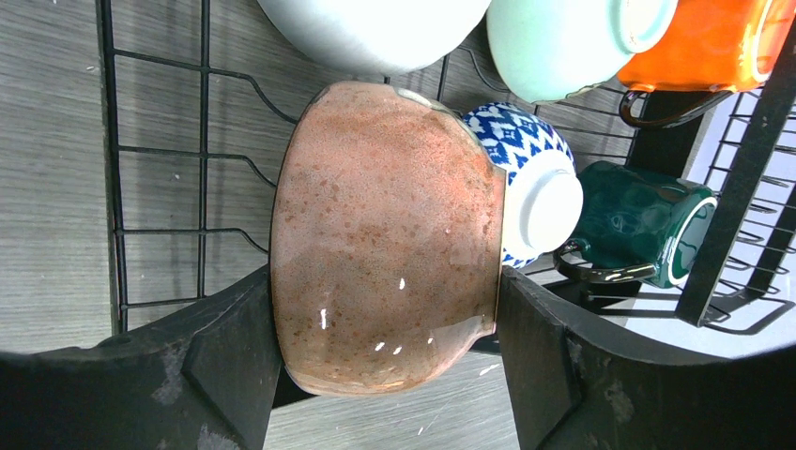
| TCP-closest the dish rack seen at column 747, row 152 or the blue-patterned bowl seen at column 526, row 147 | The blue-patterned bowl |
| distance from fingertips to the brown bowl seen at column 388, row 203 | 41 mm |
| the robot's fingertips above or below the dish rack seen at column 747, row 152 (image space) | Below |
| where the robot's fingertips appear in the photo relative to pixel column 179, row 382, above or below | Above |
